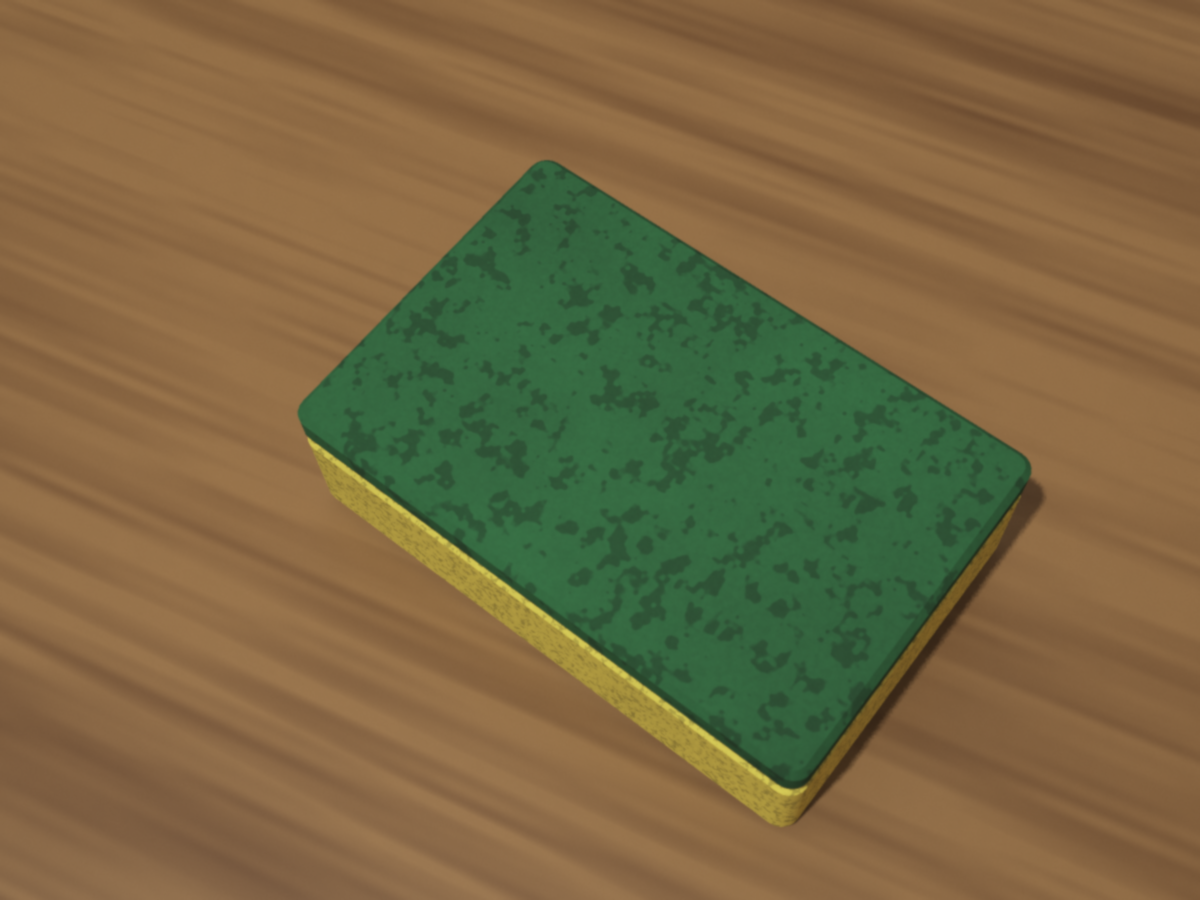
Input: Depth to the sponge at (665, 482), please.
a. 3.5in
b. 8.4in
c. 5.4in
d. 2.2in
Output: b.
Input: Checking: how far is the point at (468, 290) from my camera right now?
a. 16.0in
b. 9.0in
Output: b.
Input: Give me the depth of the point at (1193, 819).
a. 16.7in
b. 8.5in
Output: b.
